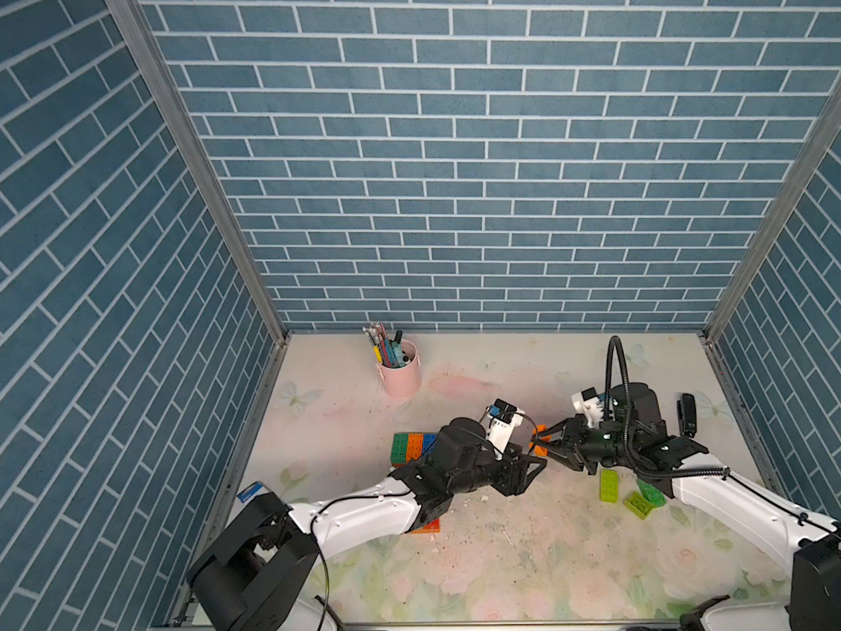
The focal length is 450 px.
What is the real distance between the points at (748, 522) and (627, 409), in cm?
20.8
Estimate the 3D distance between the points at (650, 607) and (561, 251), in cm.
76.1
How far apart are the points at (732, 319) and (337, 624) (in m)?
1.148
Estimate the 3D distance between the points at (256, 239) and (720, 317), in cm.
118.6
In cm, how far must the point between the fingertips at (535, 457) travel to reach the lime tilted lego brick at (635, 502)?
25.6
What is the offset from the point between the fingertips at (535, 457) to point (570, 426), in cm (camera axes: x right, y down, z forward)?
5.3, -6.2, -4.9
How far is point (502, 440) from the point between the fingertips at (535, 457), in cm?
10.7
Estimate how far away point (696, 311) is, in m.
1.228
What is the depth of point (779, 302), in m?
1.009
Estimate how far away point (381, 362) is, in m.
1.025
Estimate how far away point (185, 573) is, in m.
0.878
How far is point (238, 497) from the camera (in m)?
0.925
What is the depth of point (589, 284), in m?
1.147
